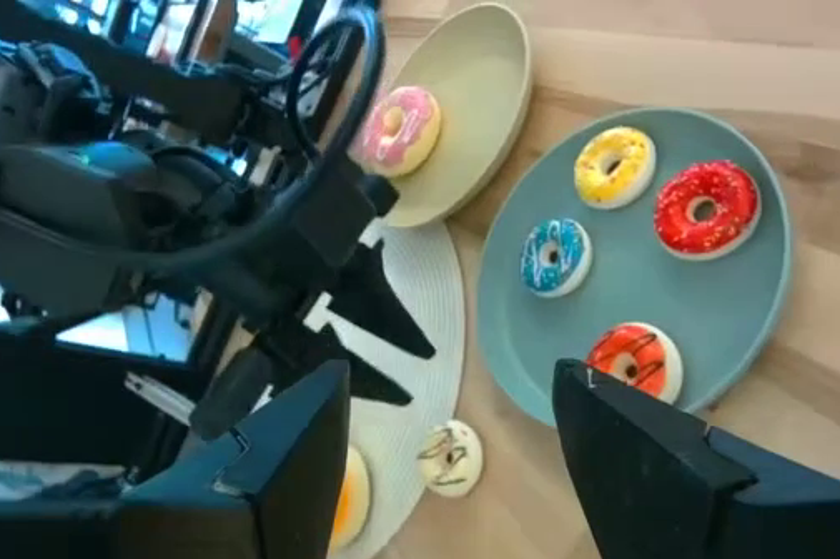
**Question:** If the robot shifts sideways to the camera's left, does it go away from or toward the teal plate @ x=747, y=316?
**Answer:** away from

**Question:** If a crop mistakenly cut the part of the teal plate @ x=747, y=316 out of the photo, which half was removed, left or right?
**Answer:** right

